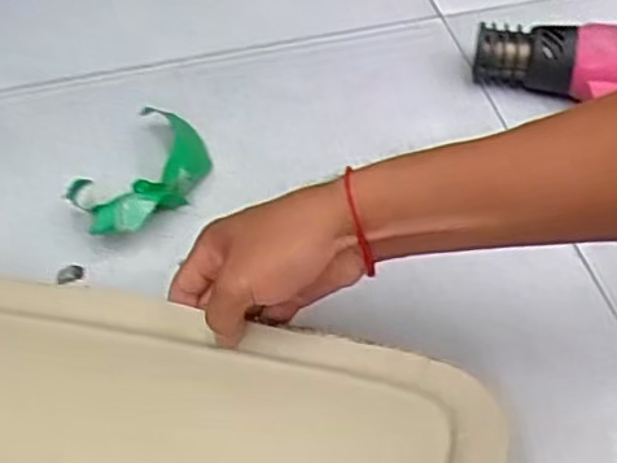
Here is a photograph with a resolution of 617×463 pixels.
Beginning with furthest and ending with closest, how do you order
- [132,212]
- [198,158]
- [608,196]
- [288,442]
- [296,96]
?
[296,96], [198,158], [132,212], [288,442], [608,196]

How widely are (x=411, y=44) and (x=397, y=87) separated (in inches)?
2.57

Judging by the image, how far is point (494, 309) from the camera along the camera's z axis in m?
0.563

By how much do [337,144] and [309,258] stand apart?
0.284 meters

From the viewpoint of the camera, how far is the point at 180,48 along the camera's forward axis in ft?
3.069

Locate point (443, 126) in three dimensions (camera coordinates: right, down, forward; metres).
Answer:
(0.125, -0.097, 0.691)

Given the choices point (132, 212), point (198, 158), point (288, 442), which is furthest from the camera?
point (198, 158)

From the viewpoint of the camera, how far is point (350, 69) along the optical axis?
72.5 cm

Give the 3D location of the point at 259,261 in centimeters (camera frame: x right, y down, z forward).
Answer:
(-2.7, 1.6, 41.2)

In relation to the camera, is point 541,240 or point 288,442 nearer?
point 541,240

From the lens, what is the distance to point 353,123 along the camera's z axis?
68.9 cm

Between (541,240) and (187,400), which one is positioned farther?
(187,400)

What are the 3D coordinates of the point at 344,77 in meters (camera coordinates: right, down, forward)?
(0.034, -0.148, 0.719)

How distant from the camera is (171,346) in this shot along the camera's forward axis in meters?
0.464

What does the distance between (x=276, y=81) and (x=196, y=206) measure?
6.34 inches

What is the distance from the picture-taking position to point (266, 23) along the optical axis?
921mm

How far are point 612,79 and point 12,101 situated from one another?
1.768ft

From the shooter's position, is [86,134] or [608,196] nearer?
[608,196]

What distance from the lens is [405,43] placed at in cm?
74.9

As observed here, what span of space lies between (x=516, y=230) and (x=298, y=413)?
16.6 centimetres

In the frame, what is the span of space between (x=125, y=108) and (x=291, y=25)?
0.313 meters

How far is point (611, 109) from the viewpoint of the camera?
0.371 metres

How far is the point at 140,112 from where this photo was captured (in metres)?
0.668
